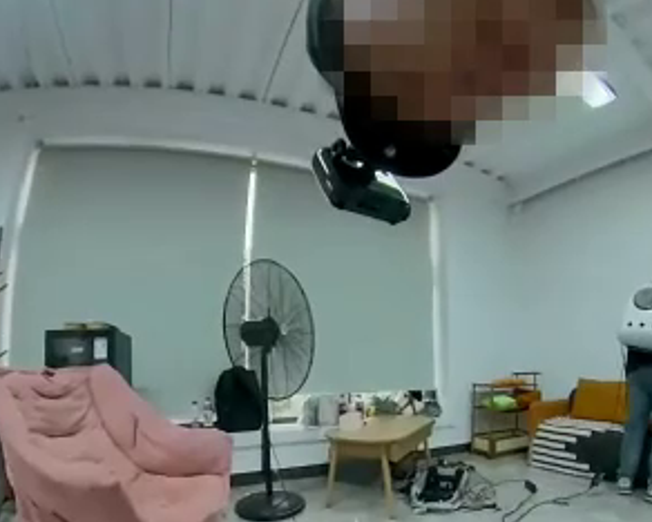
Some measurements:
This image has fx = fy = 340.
Operator: farther from camera: the point at 155,453 or the point at 253,295?
Robot: Looks like the point at 253,295.
Operator: The point at 458,188 farther than the point at 311,429 by?
Robot: That's about 1.24 m.
Operator: distance from camera to the point at 130,382?
Robot: I'd say 1.91 m.
Operator: depth of the point at 548,380
Robot: I'd say 2.85 m.
Operator: Checking: how far is the point at 222,206 from my camera right now?
Robot: 2.90 m.
Operator: What is the distance between the point at 548,380 and the point at 253,295, measured point to point?
Robot: It's about 2.97 m.
